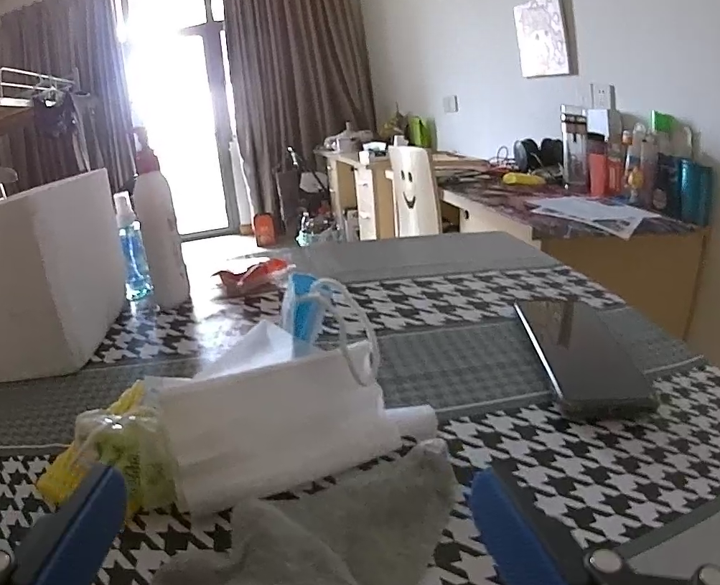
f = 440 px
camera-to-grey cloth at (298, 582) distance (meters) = 0.13
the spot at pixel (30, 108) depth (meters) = 2.11
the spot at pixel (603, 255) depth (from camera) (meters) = 0.70
